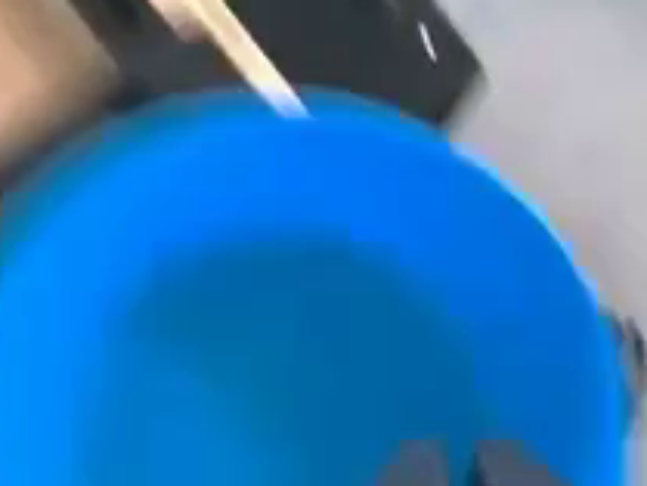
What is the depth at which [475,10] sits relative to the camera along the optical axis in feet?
4.20

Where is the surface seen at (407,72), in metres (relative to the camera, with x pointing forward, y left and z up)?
(0.746, -0.062, 0.124)

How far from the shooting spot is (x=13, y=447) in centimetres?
18.5

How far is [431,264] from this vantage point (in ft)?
0.64

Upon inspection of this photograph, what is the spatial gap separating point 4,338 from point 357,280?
0.07 m

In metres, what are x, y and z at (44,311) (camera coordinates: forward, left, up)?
(0.185, 0.051, -0.013)

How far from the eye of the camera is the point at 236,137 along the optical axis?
18.6 cm

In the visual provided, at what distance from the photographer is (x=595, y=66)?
1.28 m

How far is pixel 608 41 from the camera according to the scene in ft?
4.23

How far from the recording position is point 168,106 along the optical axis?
230mm

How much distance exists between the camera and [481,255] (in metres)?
0.19

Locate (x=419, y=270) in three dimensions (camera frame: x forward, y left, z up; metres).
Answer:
(0.195, -0.019, -0.006)

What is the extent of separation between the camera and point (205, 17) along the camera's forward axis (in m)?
0.38
